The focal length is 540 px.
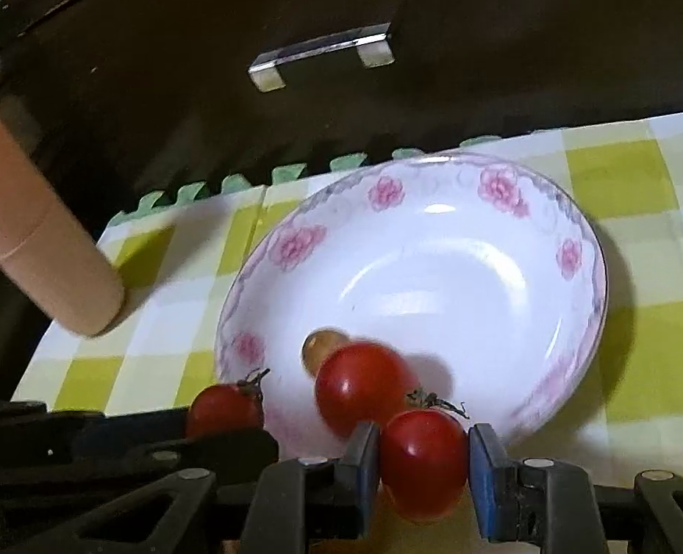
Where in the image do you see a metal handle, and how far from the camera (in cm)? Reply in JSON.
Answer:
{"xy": [375, 51], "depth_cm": 28.9}

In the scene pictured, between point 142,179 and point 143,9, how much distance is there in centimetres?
15.9

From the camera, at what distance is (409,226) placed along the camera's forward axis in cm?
29.2

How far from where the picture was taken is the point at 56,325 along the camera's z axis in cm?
38.7

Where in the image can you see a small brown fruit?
(322, 344)

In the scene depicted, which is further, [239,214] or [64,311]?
[239,214]

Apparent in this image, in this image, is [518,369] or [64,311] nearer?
[518,369]

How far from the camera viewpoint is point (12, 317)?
1.291ft

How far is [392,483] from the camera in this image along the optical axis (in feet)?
0.425

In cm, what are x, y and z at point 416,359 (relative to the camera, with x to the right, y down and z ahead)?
(3.4, 3.7, 24.4)

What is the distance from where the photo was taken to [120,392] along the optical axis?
1.025 feet

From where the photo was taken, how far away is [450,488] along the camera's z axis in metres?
0.126

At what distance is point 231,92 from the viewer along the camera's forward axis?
355 millimetres

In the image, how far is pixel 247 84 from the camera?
347mm

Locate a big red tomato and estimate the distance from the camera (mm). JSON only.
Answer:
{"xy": [361, 387], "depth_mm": 202}

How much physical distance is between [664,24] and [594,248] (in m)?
0.150

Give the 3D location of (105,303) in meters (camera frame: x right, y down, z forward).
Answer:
(-0.160, 0.015, 0.347)

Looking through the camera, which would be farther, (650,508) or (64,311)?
(64,311)

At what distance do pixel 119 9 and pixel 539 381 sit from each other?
1.115 ft

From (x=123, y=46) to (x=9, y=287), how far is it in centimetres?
21.4

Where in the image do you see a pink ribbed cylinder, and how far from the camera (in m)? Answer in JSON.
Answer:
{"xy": [19, 233], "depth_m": 0.285}
